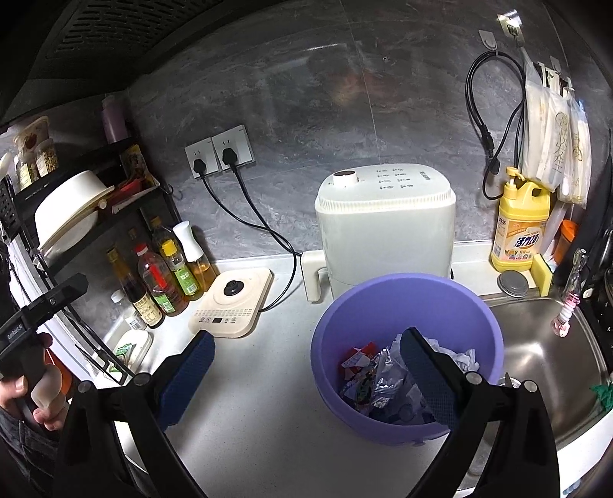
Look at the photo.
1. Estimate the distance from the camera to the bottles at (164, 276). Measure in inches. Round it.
21 in
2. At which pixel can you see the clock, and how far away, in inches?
I can't find the clock in this picture.
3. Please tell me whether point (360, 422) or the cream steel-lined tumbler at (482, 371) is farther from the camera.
No cream steel-lined tumbler in view, so I can't say.
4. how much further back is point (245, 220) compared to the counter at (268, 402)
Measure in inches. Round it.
9 in
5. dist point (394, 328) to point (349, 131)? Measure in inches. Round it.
14 in
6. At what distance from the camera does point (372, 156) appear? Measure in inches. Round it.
17 in
